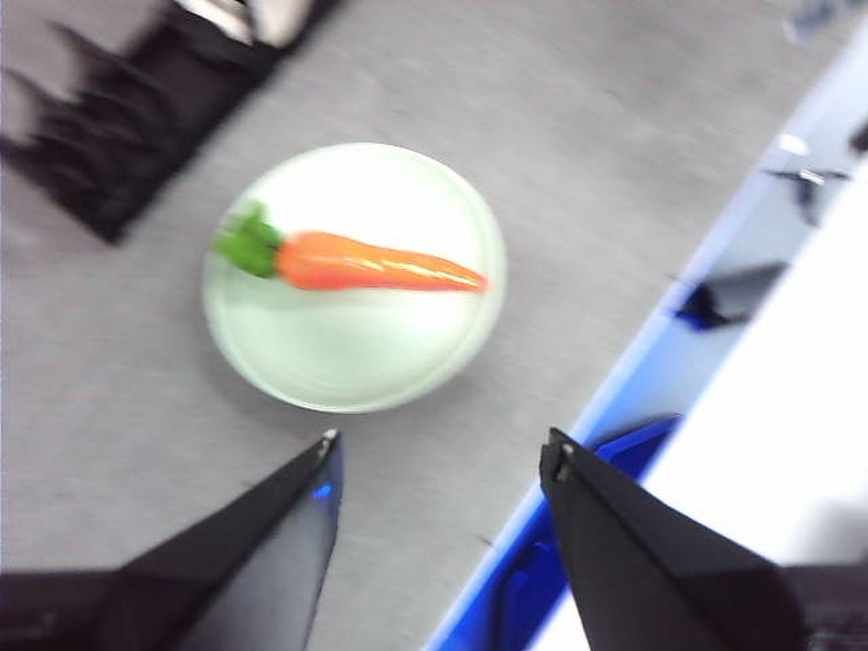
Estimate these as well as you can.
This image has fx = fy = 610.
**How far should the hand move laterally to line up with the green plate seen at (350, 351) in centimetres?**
left by 6.4cm

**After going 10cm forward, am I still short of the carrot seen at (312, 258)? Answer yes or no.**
yes

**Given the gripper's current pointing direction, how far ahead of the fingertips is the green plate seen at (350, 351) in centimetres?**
27.6cm

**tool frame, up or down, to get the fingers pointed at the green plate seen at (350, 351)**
down

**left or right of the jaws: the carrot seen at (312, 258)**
left

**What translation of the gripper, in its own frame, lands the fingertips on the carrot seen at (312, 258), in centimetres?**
left by 8.7cm / down by 2.9cm / forward by 28.4cm

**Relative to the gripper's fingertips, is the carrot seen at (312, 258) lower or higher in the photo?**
higher

